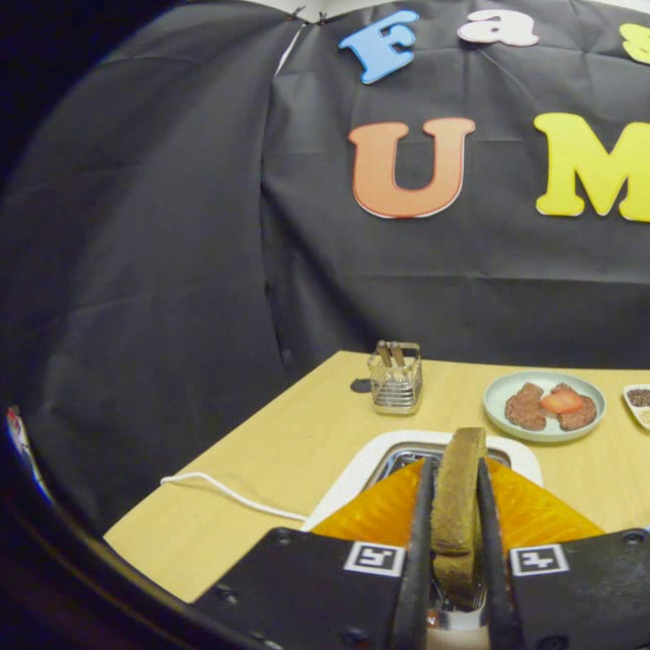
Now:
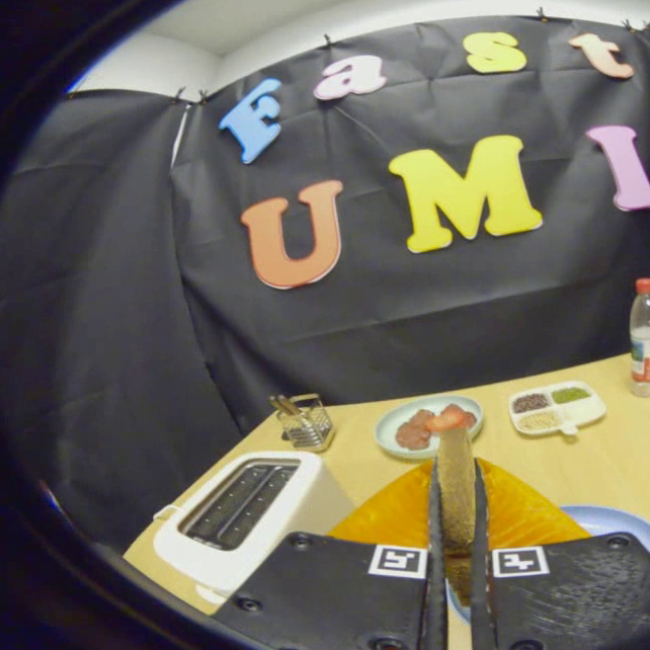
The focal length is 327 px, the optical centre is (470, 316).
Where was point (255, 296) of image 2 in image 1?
[346, 218]
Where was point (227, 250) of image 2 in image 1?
[324, 165]
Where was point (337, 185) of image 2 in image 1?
[470, 125]
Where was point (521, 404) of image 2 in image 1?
[637, 398]
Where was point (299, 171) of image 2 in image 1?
[427, 102]
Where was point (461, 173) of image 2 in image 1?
[607, 148]
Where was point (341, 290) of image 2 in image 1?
[449, 232]
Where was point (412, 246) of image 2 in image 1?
[540, 206]
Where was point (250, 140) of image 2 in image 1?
[375, 62]
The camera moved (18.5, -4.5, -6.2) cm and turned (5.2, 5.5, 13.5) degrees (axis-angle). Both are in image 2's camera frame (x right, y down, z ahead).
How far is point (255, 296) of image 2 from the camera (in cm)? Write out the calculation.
Same point in image 1: (346, 218)
Lens distortion: too large to triangulate
Depth ≈ 77.7 cm
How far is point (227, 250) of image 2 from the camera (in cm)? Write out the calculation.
Same point in image 1: (324, 165)
Lens distortion: too large to triangulate
Depth ≈ 72.9 cm
